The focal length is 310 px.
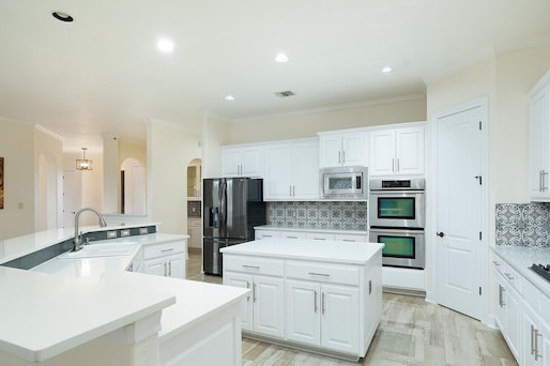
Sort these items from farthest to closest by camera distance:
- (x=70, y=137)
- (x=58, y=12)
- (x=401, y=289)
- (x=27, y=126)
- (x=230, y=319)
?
(x=70, y=137) → (x=27, y=126) → (x=401, y=289) → (x=58, y=12) → (x=230, y=319)

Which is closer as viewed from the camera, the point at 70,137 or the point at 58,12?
the point at 58,12

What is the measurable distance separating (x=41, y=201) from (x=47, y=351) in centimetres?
907

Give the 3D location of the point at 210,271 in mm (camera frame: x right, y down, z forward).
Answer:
(-1087, 1509, 5240)

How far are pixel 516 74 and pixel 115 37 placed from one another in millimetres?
3764

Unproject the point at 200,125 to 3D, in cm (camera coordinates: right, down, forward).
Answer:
(-151, -116, 650)

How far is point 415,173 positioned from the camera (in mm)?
3979

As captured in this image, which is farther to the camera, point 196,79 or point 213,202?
point 213,202

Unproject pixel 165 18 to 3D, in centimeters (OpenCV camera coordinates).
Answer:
(-88, -132, 261)

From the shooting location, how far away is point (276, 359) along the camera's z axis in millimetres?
2417

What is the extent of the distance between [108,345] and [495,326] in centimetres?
342

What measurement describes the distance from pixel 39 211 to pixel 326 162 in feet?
19.7

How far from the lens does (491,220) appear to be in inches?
117

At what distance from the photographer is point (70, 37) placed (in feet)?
9.61

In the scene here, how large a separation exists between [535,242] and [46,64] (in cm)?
524

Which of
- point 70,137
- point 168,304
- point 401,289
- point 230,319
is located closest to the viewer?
point 168,304

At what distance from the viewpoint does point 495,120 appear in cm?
298

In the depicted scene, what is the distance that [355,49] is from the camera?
315cm

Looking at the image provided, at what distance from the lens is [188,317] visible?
1.09 metres

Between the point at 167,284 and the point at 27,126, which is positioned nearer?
the point at 167,284

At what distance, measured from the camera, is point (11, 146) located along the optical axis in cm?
596

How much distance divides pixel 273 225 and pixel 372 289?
3007 mm

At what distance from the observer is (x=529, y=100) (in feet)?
9.30
